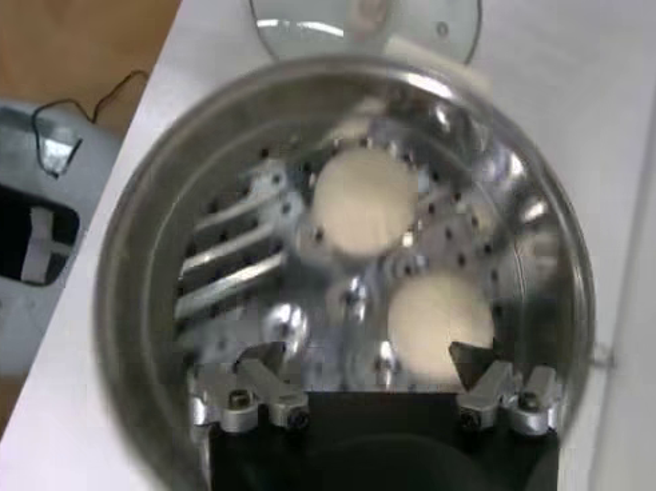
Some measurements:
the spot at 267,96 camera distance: 279 mm.
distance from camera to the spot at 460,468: 124 mm.
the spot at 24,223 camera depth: 875 mm.
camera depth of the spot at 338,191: 298 mm.
